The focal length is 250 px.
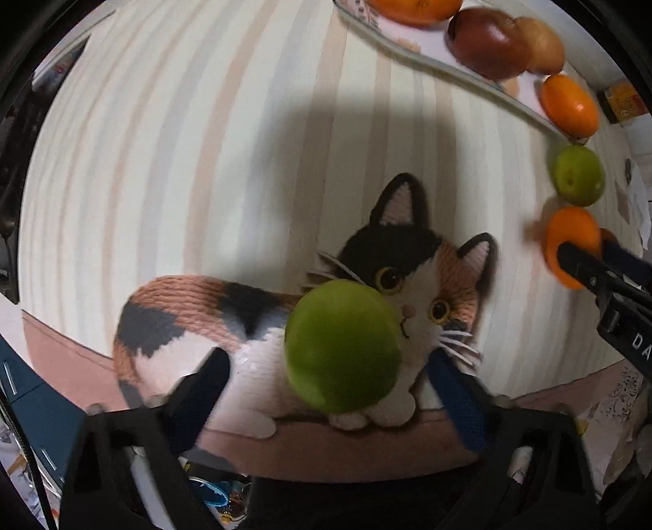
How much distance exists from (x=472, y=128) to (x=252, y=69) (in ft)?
0.517

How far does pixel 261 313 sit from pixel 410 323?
8.7 cm

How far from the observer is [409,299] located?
0.461 ft

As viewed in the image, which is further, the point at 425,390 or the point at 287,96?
the point at 425,390

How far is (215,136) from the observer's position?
12.5cm

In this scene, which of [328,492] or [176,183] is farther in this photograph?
[328,492]

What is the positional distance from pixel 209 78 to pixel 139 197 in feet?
0.316

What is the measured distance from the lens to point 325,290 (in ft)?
0.346

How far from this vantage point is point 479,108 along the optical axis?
13.0cm

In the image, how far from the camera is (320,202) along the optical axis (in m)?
0.133

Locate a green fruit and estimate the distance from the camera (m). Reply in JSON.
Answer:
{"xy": [342, 347], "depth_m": 0.095}

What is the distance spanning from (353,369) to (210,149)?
0.473 ft

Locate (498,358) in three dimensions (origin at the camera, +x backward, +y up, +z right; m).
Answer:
(-0.150, -0.061, 0.129)

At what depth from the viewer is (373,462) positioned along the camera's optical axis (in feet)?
0.501

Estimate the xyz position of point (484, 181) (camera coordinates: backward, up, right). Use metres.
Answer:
(-0.136, 0.065, 0.106)

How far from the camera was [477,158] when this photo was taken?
13.4cm

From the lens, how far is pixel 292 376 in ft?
0.334
